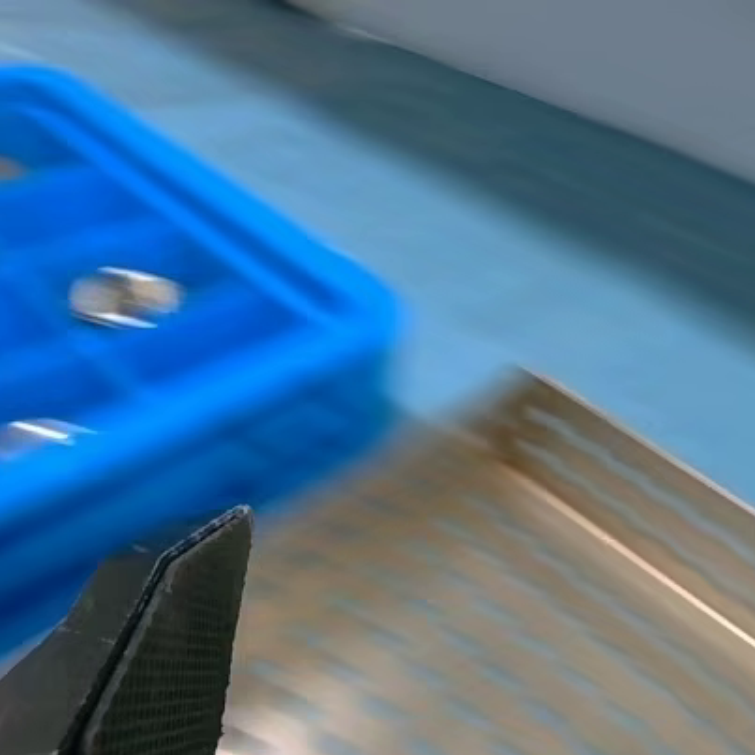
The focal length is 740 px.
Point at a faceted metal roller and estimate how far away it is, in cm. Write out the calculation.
Location: (113, 298)
Endpoints: (72, 289), (177, 308)
Size in the image = sqrt((177 - 72)**2 + (308 - 289)**2) = 107 px
Actual size ~ 3.5 cm
Depth = focal length * actual size / size in the image = 740 * 3.5 / 107 = 24.2 cm
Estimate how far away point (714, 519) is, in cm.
21.3
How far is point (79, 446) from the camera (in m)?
0.151
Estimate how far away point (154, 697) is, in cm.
6.8
